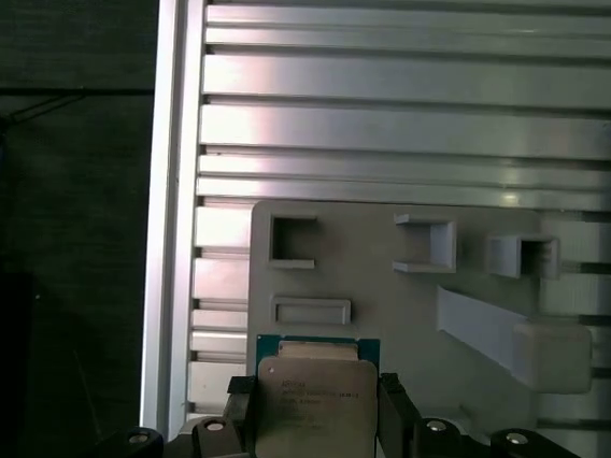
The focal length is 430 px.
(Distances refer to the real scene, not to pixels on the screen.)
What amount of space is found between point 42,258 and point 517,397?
1.224 metres

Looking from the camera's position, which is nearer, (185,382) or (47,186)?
(185,382)

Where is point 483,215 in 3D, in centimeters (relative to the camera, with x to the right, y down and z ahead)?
(13.4, -1.0, 32.5)

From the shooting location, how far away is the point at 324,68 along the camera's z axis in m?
0.332

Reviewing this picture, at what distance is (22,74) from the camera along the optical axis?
1185 millimetres

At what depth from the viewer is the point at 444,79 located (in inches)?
13.10

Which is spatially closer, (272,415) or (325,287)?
(272,415)

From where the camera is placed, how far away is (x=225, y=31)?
332mm

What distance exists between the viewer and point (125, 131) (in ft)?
3.850

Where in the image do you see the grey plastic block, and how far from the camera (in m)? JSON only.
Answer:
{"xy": [379, 286], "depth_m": 0.322}

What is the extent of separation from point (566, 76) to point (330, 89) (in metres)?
0.183

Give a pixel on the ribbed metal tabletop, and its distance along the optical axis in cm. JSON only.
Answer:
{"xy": [379, 125], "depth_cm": 33.2}

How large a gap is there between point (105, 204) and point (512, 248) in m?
1.121

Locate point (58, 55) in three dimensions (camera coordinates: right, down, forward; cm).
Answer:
(-71.0, -50.0, 118.7)

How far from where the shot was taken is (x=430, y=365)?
0.322 meters

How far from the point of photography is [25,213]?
116.5cm

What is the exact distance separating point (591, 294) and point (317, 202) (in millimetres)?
221

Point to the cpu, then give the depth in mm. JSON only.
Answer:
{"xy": [313, 409], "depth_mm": 151}

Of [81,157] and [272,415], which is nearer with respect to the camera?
[272,415]

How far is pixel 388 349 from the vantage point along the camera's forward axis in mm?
321
